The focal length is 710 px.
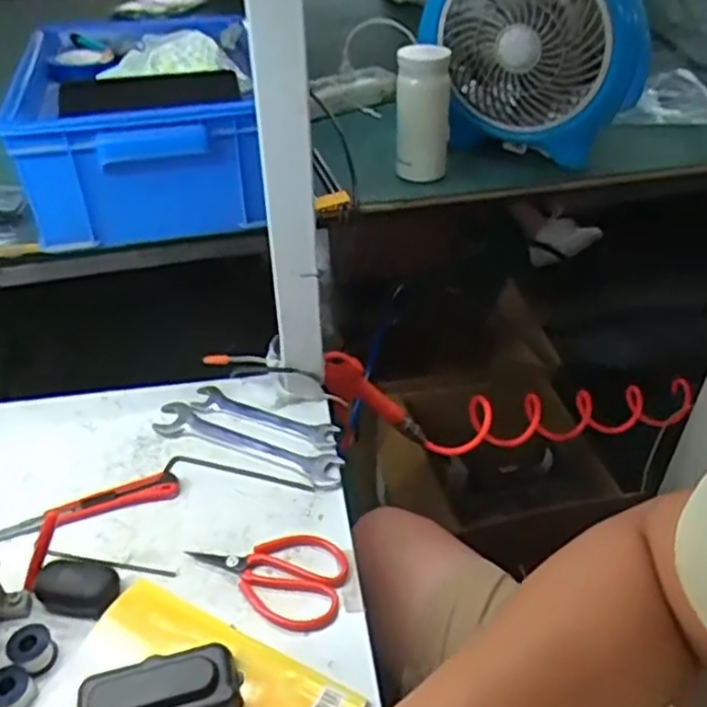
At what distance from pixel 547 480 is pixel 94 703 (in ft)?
3.20

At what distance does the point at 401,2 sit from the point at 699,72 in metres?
0.65

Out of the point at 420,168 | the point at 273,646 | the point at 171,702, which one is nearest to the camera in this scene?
the point at 171,702

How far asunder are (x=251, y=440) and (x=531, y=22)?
19.48 inches

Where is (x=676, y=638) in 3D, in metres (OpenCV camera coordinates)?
(0.161, 0.142, 0.355)

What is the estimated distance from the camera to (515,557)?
40.73 inches

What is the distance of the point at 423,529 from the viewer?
28.46 inches

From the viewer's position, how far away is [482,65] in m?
0.80

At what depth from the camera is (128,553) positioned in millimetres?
594

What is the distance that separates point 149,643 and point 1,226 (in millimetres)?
436

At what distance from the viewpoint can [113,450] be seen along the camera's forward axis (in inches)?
26.75

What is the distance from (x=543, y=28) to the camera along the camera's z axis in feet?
2.34

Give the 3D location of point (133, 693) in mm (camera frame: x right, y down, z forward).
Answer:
(-146, 226, 473)

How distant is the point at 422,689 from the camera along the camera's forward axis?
13.04 inches

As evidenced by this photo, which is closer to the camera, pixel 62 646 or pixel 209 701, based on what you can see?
pixel 209 701

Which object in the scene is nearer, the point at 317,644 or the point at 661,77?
the point at 317,644

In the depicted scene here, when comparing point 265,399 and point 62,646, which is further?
point 265,399

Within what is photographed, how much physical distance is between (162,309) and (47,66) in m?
1.06

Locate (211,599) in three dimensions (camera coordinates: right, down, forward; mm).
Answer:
(-110, 191, 552)

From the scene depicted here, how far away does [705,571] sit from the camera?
1.046 ft

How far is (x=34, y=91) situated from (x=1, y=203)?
0.389 ft

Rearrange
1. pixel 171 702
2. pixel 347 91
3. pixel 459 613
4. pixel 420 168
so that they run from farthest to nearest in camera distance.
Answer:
pixel 347 91 → pixel 420 168 → pixel 459 613 → pixel 171 702

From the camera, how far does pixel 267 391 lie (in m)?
0.72
